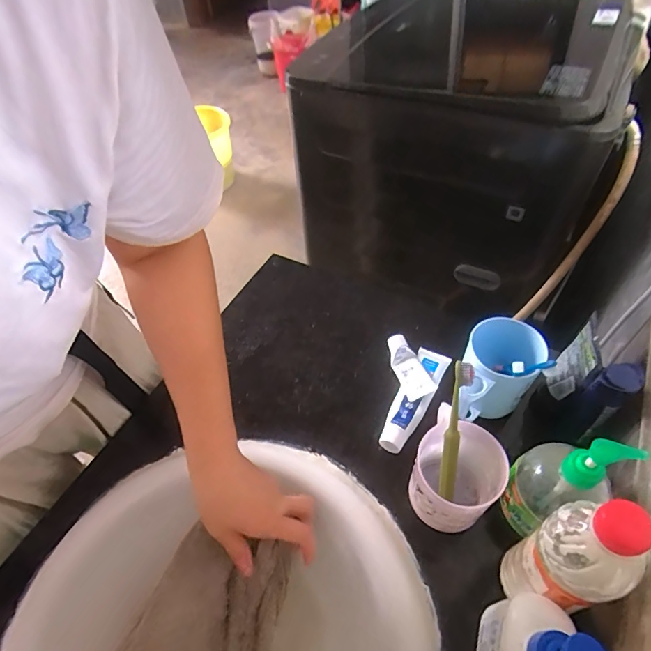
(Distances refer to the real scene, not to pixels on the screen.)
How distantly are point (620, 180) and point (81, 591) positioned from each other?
36.17 inches

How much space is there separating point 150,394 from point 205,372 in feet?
0.873

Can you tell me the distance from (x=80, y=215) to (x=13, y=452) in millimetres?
308

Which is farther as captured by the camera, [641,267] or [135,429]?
[641,267]

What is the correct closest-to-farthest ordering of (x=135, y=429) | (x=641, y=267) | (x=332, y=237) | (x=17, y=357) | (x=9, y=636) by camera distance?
(x=17, y=357) → (x=9, y=636) → (x=135, y=429) → (x=641, y=267) → (x=332, y=237)

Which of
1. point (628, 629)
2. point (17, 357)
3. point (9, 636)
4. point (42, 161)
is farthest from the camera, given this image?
point (9, 636)

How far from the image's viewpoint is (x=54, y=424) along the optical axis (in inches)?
18.62

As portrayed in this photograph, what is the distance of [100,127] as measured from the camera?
0.230m

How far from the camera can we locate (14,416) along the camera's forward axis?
0.402 meters

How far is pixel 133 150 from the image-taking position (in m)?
0.255

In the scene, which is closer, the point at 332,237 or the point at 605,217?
the point at 605,217

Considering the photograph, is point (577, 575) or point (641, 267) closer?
point (577, 575)

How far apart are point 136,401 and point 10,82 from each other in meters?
0.457

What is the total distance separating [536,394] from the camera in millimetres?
542

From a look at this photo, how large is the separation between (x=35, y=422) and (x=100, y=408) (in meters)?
0.094

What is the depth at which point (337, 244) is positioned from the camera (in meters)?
0.915

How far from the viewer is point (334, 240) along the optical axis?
912 mm

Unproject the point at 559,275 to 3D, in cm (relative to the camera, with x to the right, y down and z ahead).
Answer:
(43.1, -9.2, 79.1)

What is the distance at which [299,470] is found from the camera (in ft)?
1.631

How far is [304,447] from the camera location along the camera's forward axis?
530 mm

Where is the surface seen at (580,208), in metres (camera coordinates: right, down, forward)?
(0.431, -0.198, 0.724)

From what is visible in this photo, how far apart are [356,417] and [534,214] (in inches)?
20.42

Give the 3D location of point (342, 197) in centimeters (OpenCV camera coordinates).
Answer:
(3.4, -25.3, 85.0)
